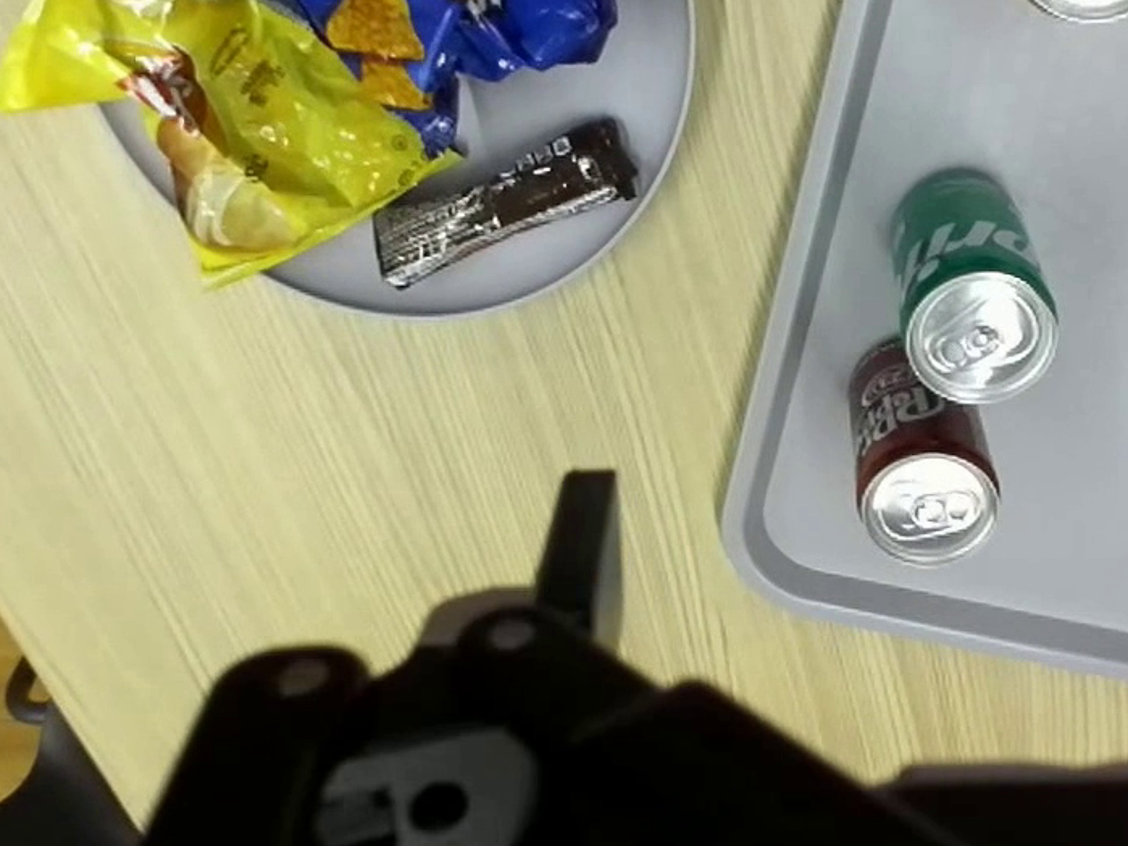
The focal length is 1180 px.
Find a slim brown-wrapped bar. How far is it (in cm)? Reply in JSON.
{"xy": [572, 175], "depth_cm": 51.3}
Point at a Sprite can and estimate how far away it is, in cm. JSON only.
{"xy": [973, 296], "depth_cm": 42.0}
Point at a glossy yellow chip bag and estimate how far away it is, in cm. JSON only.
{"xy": [292, 159], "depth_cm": 49.5}
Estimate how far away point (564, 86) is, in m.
0.51
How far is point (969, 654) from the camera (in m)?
0.63
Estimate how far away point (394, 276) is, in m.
0.54
